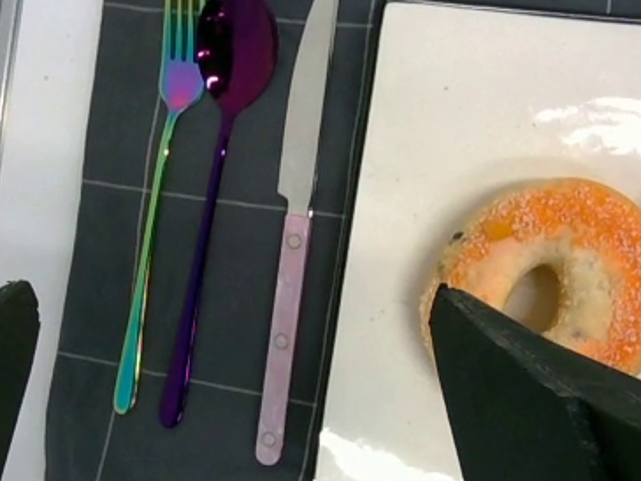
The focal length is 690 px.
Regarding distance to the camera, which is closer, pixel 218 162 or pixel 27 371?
pixel 27 371

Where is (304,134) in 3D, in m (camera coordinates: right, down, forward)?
(-0.008, -0.049, 0.318)

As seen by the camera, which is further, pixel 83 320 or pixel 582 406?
pixel 83 320

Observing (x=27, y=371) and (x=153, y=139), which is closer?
(x=27, y=371)

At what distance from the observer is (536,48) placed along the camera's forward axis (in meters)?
0.290

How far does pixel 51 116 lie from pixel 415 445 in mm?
238

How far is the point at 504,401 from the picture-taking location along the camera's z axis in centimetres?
11.4

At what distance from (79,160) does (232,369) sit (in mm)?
131

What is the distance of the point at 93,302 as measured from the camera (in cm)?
33.9

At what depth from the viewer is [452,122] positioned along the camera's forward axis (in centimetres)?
29.6

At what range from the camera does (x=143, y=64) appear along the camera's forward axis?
32.9 centimetres

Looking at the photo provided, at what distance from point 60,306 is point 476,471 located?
0.272 m

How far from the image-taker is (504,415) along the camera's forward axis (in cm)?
11.4

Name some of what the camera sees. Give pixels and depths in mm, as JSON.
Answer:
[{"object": "bagel", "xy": [559, 267], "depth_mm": 269}, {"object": "fork", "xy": [155, 181], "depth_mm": 328}]

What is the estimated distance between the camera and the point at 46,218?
1.134ft

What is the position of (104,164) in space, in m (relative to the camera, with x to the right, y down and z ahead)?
(-0.108, -0.038, 0.335)

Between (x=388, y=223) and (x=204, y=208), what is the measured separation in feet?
0.291

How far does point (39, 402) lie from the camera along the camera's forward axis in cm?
34.8
